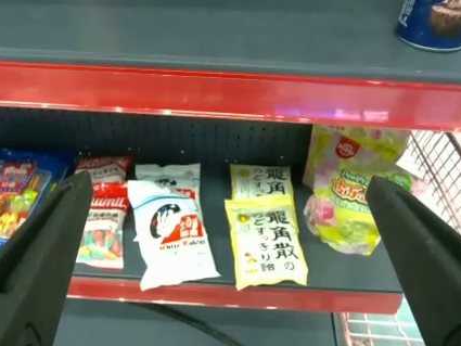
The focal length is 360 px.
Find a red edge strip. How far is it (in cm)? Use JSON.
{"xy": [130, 88], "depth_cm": 31.3}
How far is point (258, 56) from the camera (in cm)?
30.8
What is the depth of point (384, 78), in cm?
30.2
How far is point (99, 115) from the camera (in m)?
0.693
